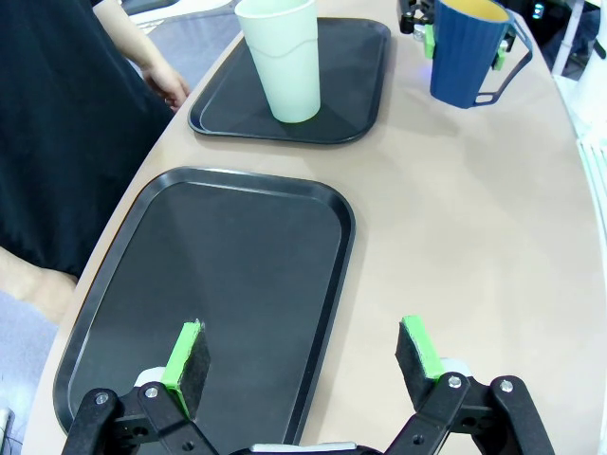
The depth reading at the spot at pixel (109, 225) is 396 millimeters.
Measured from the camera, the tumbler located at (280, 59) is 340 millimeters away.
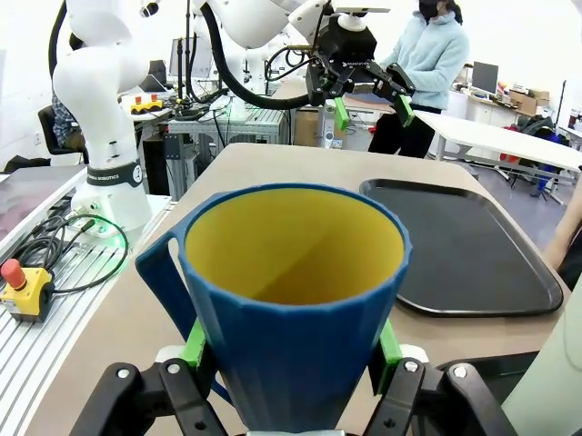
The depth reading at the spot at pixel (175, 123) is 1655 millimeters.
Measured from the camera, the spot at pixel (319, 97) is 397 millimeters away.
